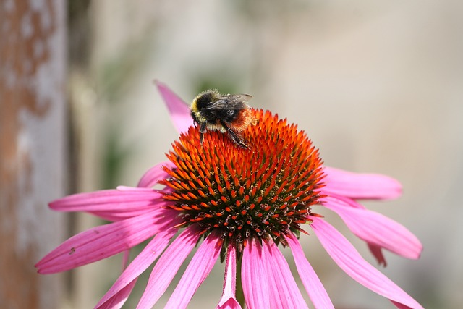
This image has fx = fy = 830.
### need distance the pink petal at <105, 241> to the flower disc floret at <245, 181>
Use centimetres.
The vector from the pink petal at <105, 241> to the flower disc floret at <245, 181> has a length of 3.2cm.

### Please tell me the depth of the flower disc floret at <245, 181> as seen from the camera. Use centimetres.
The flower disc floret at <245, 181> has a depth from the camera of 17.4cm.

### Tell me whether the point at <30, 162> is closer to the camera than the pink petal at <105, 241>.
nope

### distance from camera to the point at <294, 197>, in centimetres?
The depth of the point at <294, 197> is 17.5cm.

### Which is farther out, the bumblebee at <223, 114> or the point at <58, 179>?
In terms of distance to the camera, between the bumblebee at <223, 114> and the point at <58, 179> the larger belongs to the point at <58, 179>.

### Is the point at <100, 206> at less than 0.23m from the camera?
yep

